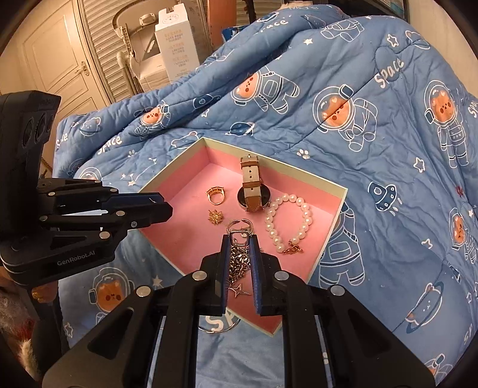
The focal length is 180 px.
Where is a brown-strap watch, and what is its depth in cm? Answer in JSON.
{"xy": [249, 163], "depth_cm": 18.3}
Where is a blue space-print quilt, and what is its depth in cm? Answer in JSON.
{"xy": [355, 103], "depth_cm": 19.9}
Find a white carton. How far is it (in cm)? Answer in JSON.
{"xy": [185, 53], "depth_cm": 43.3}
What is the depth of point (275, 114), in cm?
26.9
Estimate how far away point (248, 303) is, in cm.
15.1
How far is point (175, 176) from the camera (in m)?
0.234
